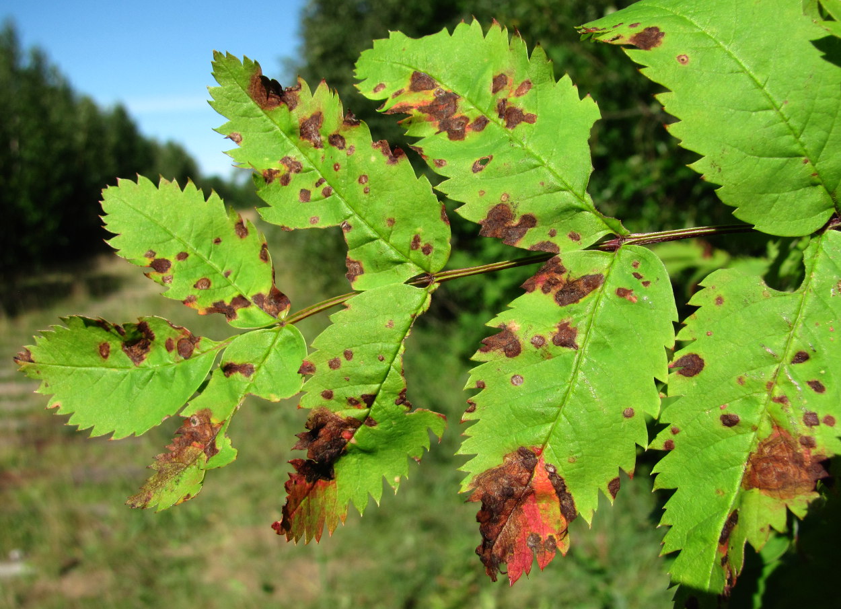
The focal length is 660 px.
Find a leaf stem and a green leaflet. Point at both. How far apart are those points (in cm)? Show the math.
Leaf stem: pixel (537, 258), depth ≈ 9.5 cm
Green leaflet: pixel (568, 392), depth ≈ 8.7 cm
Offset across the image ≈ 1.8 cm
Depth offset = 9.5 − 8.7 = 0.8 cm
Total distance = √(offset across the image² + depth offset²) = √(1.8² + 0.8²) = 2.0 cm
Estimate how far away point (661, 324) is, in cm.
8.7
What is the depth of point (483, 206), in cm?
9.4
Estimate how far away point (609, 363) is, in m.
0.087
